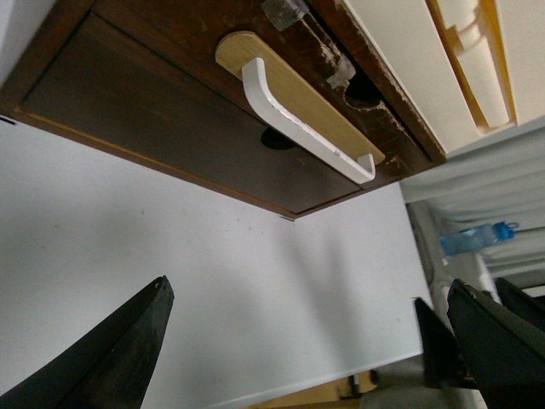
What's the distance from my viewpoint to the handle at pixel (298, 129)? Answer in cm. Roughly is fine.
22 centimetres.

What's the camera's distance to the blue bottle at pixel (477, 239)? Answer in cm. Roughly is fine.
93 centimetres.

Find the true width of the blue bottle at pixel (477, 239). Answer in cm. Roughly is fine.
6 centimetres.

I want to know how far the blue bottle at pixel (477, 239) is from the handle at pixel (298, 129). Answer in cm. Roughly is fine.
91 centimetres.

